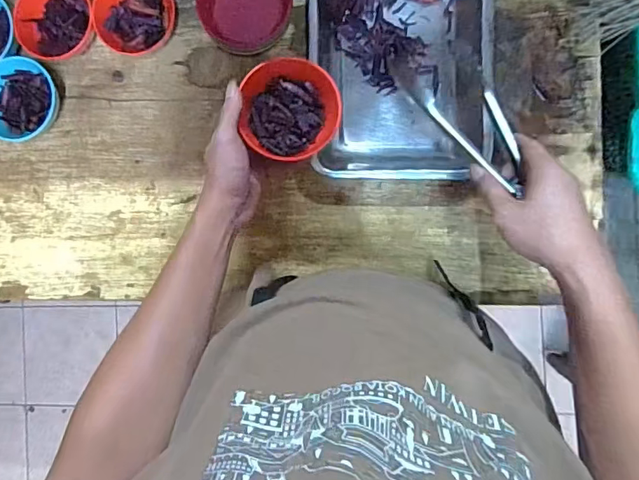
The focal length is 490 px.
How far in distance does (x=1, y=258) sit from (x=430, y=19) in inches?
26.85

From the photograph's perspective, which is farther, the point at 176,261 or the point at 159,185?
the point at 159,185

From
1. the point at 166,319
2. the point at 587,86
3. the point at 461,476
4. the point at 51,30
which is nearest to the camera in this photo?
the point at 461,476

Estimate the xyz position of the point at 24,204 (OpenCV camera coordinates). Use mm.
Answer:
(-428, -51, 643)

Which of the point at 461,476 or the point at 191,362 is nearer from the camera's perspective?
the point at 461,476

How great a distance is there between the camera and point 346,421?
28.1 centimetres

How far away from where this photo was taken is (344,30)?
0.633m

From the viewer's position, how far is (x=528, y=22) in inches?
25.66

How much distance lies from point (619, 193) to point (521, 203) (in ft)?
1.149

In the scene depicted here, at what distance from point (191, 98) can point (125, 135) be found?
0.106m

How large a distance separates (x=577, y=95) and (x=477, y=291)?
0.277 m

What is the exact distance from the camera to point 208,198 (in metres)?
0.465

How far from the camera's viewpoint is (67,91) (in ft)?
2.058

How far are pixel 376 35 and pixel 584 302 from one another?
1.299 feet

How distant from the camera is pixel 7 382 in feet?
4.568

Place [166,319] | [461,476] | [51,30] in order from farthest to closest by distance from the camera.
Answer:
[51,30], [166,319], [461,476]

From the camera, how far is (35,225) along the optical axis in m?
0.645

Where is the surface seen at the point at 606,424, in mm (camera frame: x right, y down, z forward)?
(207, 132, 426)

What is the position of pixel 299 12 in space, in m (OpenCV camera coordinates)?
(-0.029, -0.311, 0.637)

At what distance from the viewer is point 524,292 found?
2.241ft

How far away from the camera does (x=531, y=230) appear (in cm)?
47.0

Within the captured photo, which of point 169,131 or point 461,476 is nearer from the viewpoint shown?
point 461,476

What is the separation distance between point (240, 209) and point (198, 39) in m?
0.298
